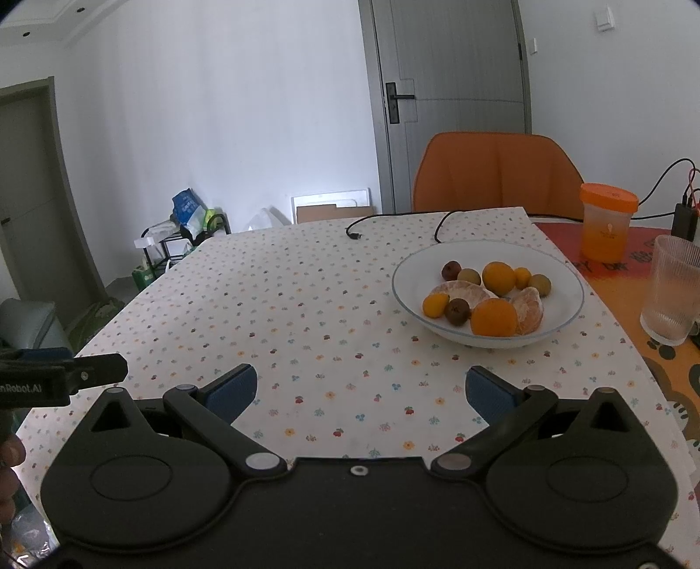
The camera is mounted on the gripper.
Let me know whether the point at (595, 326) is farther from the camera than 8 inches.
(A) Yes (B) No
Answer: (A)
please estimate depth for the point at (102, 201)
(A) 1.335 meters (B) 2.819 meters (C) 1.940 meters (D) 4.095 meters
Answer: (C)
